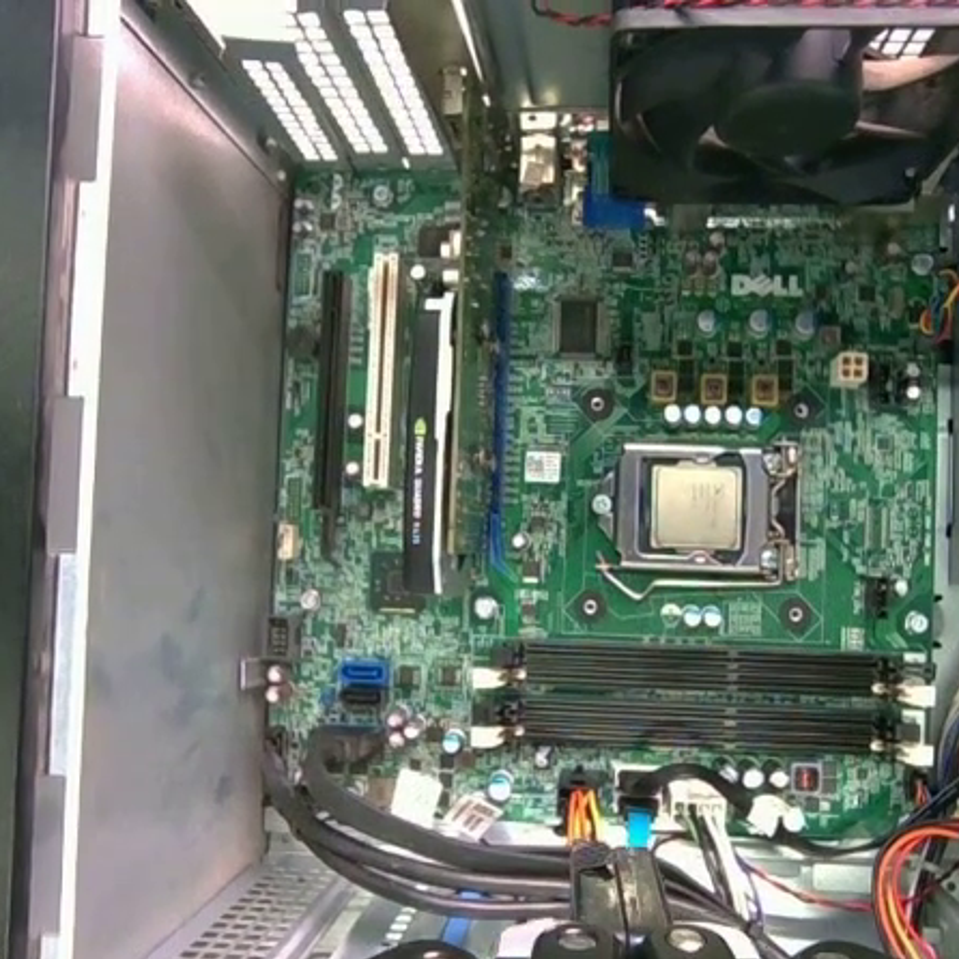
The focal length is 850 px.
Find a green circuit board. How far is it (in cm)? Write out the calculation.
Location: (607, 342)
Opposite edges: (281, 470), (934, 500)
Size in pixels = √((934 - 281)² + (500 - 470)²) = 654 px
Actual size ≈ 24.4 cm
Depth = focal length · actual size / size in pixels = 850 · 24.4 / 654 = 31.7 cm
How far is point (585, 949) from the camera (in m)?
0.108
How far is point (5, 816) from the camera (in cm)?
16.4
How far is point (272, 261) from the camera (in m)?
0.318
